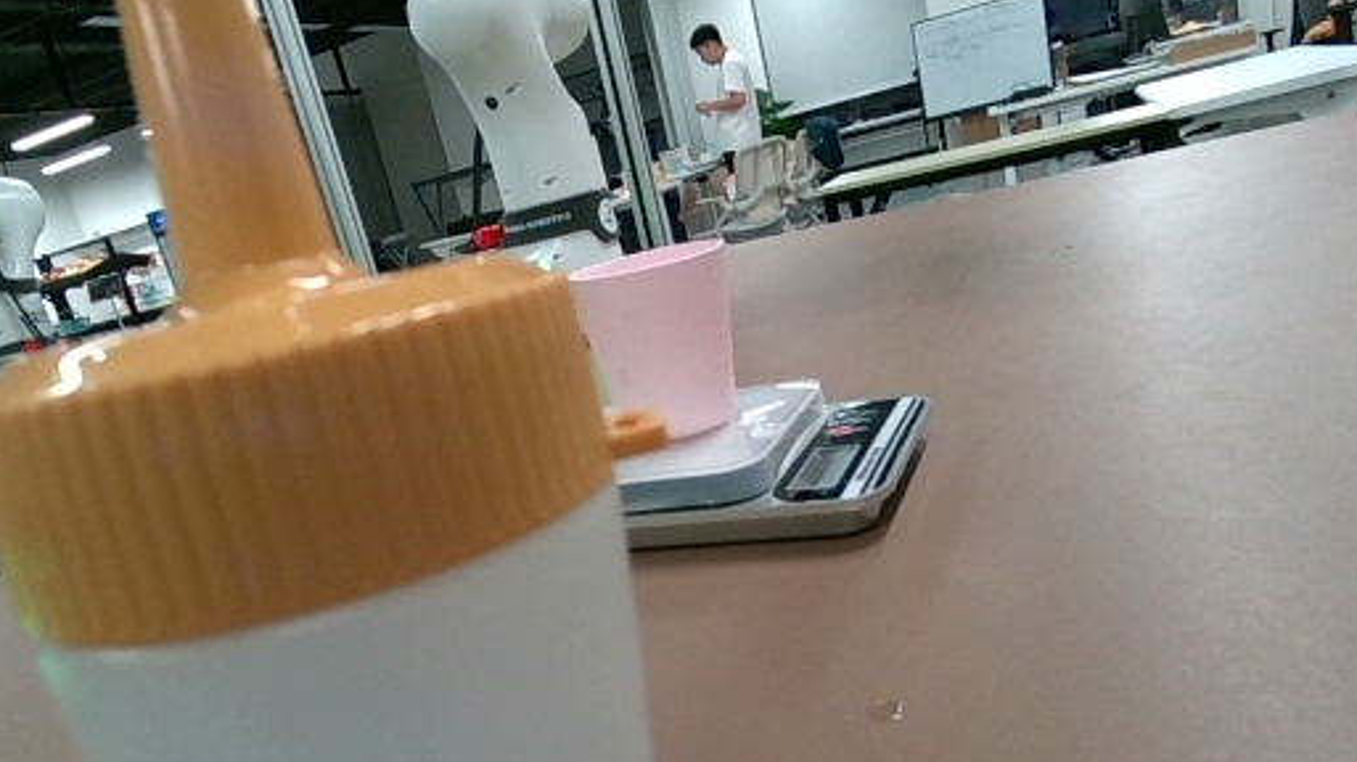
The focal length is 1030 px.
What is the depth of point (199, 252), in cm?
9.1
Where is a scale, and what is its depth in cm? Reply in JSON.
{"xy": [802, 466], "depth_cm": 46.3}
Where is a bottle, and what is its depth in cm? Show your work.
Position in the image: (342, 678)
Edge pixels: (11, 596), (607, 447)
Span in pixels = sqrt((607 - 11)^2 + (596 - 447)^2) = 614 px
Actual span: about 5.4 cm
Depth = focal length * actual span / span in pixels = 1030 * 5.4 / 614 = 9.1 cm
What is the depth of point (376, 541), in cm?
8.2
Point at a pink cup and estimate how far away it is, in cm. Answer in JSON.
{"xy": [649, 308], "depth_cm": 45.7}
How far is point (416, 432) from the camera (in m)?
0.083
